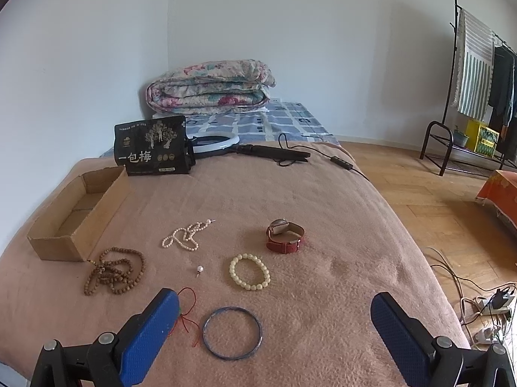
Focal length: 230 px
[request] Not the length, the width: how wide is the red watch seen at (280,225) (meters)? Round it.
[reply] 0.06m
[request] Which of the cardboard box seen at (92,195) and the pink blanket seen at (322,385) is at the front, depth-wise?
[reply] the pink blanket
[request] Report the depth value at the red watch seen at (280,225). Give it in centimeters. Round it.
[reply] 37cm
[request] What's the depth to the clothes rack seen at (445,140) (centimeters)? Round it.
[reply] 143cm
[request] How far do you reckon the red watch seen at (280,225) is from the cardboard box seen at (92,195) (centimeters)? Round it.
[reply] 50cm
